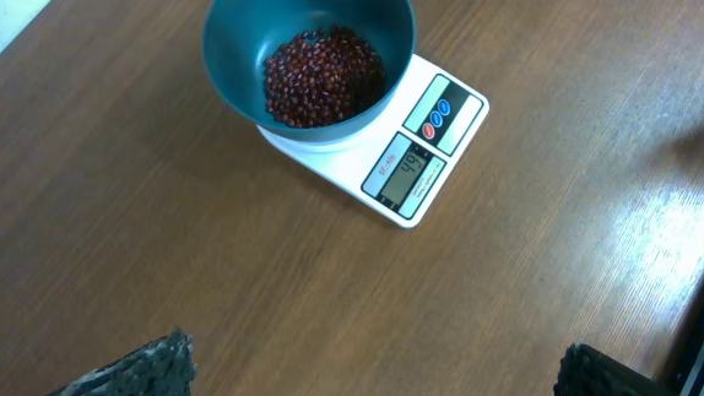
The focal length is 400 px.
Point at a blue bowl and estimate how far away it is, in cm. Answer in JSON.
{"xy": [252, 25], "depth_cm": 35.5}
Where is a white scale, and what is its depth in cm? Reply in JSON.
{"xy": [390, 163], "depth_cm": 37.4}
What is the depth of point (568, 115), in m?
0.403
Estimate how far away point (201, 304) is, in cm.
37.0
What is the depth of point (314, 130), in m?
0.295
